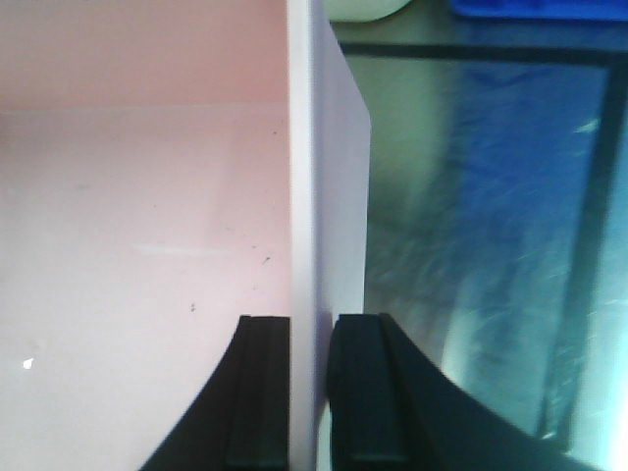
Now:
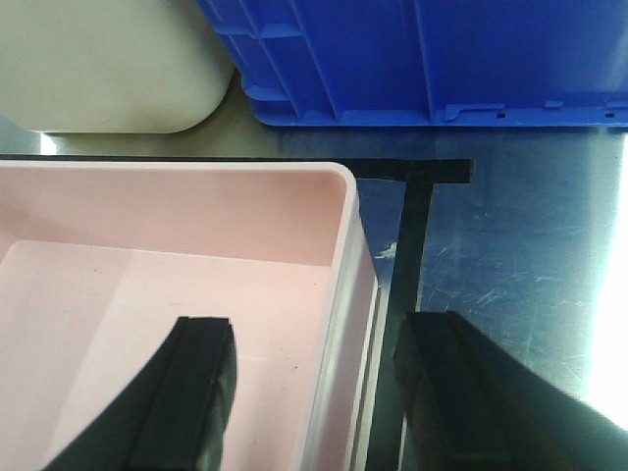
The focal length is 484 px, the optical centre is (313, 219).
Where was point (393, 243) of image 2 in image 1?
[595, 119]
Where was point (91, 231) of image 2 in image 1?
hidden
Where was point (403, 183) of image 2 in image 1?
[604, 69]
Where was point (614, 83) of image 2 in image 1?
out of view
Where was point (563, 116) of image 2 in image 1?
out of view
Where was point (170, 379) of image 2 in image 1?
on the gripper
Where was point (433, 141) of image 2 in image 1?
out of view
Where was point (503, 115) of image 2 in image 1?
out of view
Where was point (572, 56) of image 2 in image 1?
out of view
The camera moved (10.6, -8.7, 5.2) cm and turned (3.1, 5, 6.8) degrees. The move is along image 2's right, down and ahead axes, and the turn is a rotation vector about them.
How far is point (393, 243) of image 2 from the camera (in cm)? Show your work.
Match in image 1: (595, 119)
Lens distortion: small
Without the rotation = (595, 119) rotated by (-3.1, -5, -6.8) degrees = (527, 121)
Parallax in x = 527 - 393 = 134 px
Pixels from centre = 527 - 313 = 214 px
Depth = (focal length * move right - pixels from centre * move ahead) / parallax = (484 * 10.6 - 214 * 5.2) / 134 = (5130.4 - 1112.8) / 134 = 4017.6 / 134 = 30.0 cm
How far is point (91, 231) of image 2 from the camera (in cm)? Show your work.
Match in image 1: hidden, so can't triangulate
Estimated depth: about 34.5 cm
